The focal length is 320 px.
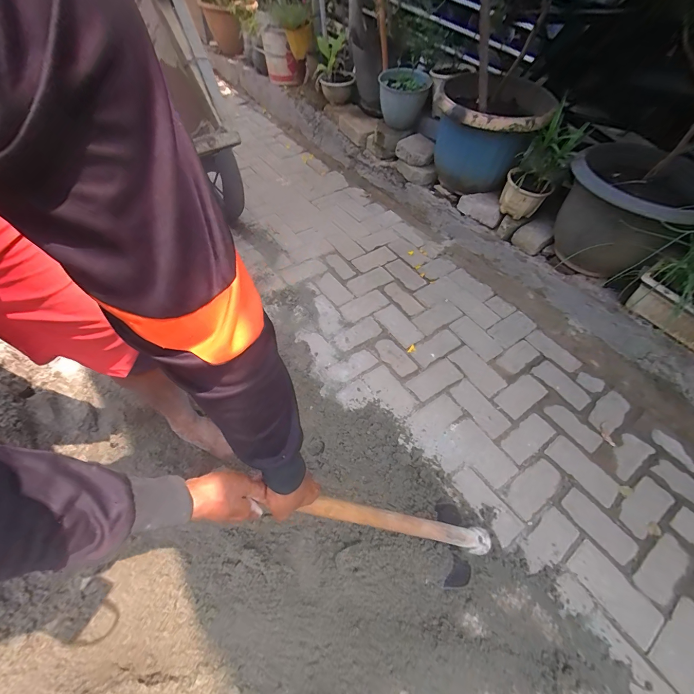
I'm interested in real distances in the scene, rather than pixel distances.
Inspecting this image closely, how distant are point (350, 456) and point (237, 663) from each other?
472 millimetres

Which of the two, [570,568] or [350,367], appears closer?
[570,568]

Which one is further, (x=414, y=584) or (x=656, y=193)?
(x=656, y=193)

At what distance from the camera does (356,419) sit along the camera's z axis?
1.01 meters

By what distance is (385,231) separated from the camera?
1567 mm

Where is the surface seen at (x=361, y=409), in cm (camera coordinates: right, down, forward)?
(4.6, 20.5, 104.9)

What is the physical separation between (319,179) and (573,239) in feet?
4.33

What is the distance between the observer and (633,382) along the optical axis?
108.8 centimetres

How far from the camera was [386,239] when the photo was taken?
1.54 metres

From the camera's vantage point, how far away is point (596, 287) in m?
1.15

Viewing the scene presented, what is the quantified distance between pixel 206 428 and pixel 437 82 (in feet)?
5.36

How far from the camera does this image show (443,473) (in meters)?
0.93

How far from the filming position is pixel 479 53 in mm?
1287

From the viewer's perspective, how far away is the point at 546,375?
3.709 feet

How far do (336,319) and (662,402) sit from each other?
112.7cm

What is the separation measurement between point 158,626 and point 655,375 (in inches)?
62.30

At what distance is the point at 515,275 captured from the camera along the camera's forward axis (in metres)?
1.35

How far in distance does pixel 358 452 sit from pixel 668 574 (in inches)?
31.81

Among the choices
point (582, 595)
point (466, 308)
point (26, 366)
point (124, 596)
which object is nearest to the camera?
point (124, 596)

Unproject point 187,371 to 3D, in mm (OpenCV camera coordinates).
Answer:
(-149, 23, 302)

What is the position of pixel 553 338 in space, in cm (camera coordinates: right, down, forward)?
(77.9, -3.4, 121.4)

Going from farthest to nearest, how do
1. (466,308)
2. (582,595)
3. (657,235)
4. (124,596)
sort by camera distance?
(466,308)
(657,235)
(582,595)
(124,596)

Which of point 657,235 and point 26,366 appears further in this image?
point 26,366
